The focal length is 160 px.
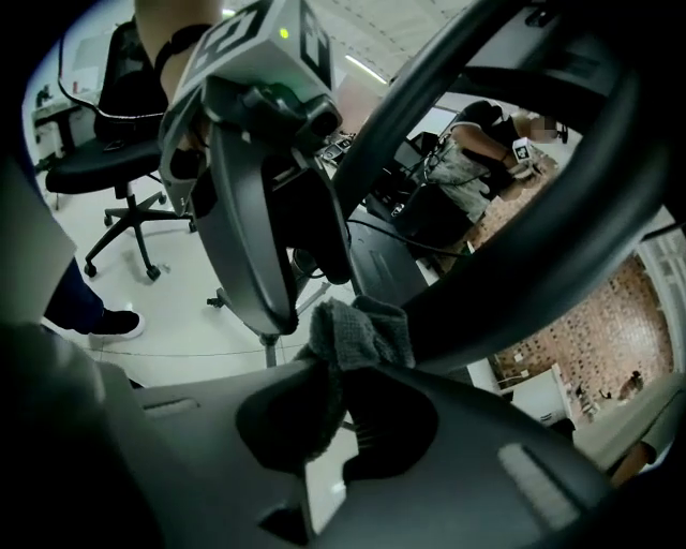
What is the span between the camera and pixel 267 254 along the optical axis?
0.057 m

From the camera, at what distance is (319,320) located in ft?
0.333

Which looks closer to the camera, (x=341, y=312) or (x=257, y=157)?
(x=257, y=157)

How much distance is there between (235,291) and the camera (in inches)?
2.24

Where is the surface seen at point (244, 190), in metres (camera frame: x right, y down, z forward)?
(-0.036, -0.031, 0.051)

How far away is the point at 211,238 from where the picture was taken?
2.03 inches

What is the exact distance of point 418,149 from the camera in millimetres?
1155

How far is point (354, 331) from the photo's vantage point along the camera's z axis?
94mm

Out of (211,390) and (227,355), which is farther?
(227,355)

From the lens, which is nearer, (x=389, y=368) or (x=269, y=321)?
(x=269, y=321)

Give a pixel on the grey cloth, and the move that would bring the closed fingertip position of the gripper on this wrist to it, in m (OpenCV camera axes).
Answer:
(359, 326), offset (0.017, -0.021, -0.011)

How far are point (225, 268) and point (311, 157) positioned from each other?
4.09 inches

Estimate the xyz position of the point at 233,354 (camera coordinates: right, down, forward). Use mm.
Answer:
(-436, 318, 529)

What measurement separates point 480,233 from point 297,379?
3.015 metres

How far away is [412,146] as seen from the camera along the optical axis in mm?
1151

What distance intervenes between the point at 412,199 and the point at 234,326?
1.208m

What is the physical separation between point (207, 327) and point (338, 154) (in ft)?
12.450

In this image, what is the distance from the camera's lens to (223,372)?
470mm
